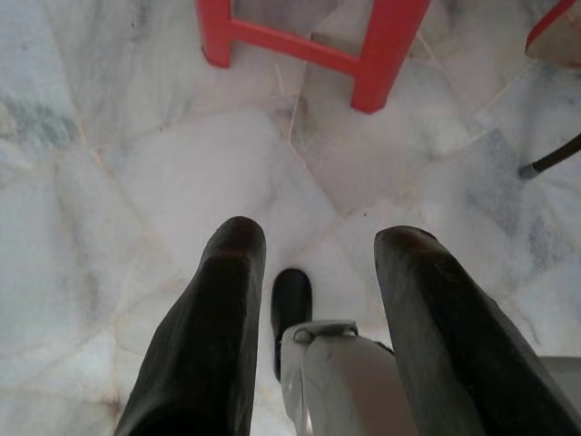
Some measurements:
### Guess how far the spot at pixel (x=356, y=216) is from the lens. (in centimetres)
65.8 cm

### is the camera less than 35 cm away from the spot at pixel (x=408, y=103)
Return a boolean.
False

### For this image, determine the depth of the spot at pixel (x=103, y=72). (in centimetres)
65.9 cm

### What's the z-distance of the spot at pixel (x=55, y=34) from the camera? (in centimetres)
66.1 cm

